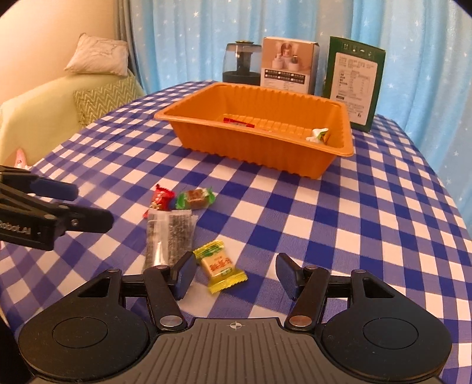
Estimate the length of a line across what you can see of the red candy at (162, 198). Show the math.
Real span: about 2.0 cm
Edges: (152, 196), (170, 201)
Span in pixels = sqrt((170 - 152)^2 + (201 - 196)^2) = 19 px
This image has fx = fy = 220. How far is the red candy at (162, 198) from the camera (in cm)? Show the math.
Distance = focal length * real span / span in pixels = 220 * 2.0 / 19 = 23.2 cm
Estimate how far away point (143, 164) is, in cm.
30.9
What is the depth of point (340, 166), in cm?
31.3
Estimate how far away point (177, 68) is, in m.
1.095
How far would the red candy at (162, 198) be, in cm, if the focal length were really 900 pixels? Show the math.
Distance = focal length * real span / span in pixels = 900 * 2.0 / 19 = 94.7 cm
